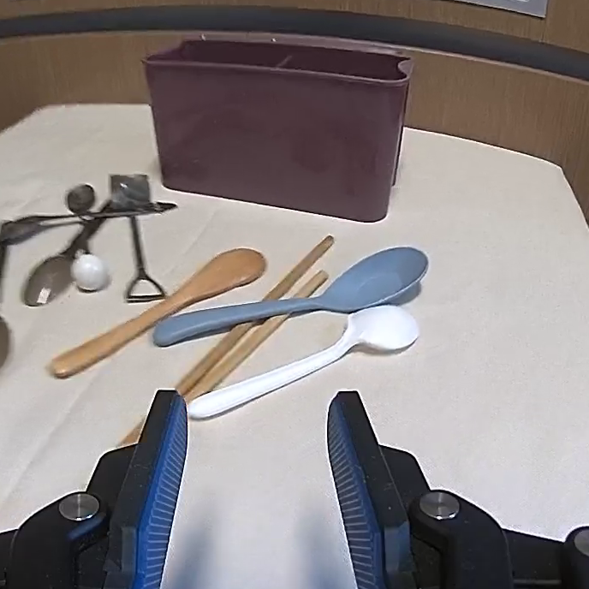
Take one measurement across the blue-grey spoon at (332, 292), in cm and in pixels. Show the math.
Physical size ≈ 15.3 cm
Edge pixels: (163, 346), (427, 263)
Size in pixels = √((427 − 163)² + (346 − 263)²) = 277 px
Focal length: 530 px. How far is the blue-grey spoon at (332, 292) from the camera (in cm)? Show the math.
Depth = focal length × physical size / size in pixels = 530 × 15.3 / 277 = 29.3 cm
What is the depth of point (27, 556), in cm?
6.4
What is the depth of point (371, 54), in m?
0.362
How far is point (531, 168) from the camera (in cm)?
44.4
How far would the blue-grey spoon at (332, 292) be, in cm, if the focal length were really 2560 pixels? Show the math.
Depth = focal length × physical size / size in pixels = 2560 × 15.3 / 277 = 141.4 cm
